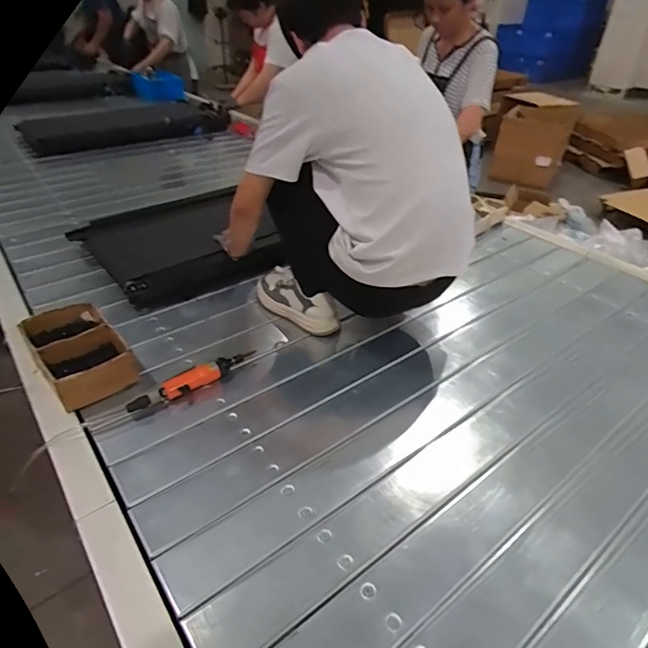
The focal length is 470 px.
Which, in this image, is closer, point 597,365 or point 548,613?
point 548,613

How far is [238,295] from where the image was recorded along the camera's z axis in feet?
4.385

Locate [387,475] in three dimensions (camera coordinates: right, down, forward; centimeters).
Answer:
(11.2, 27.1, 83.1)

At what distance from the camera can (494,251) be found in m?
1.612

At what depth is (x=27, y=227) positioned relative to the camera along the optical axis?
65.87 inches

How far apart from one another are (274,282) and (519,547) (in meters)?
0.813

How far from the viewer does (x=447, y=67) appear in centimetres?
186.6

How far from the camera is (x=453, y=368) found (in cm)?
108.4

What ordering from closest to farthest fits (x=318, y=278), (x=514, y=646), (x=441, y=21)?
1. (x=514, y=646)
2. (x=318, y=278)
3. (x=441, y=21)

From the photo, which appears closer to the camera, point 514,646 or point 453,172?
point 514,646

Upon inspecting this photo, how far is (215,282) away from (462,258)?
67.2 centimetres

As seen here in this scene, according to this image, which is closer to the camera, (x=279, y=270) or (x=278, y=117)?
(x=278, y=117)

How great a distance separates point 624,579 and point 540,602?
5.69 inches

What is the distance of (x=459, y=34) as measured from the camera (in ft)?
5.877

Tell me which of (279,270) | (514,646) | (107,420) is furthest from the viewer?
(279,270)

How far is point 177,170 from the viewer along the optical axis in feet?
7.036

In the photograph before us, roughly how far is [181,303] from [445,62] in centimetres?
145.6

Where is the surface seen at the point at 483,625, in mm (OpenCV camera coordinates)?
(216, 410, 633)

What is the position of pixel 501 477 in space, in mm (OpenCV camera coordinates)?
(319, 276, 838)

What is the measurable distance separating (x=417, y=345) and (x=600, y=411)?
1.340 ft

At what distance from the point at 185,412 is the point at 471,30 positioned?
1767mm

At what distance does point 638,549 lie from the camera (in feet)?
2.405

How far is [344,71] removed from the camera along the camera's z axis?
0.994 metres
